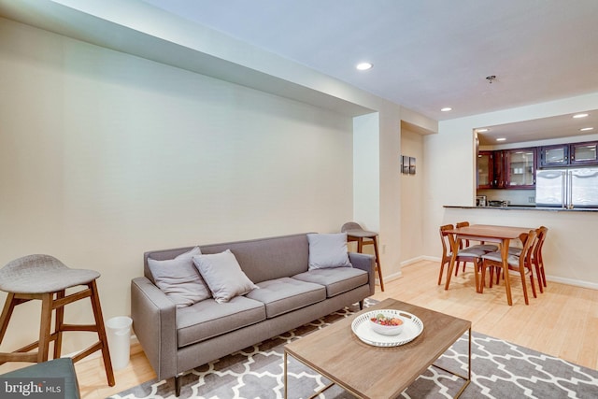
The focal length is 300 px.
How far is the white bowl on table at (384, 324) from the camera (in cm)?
181.8
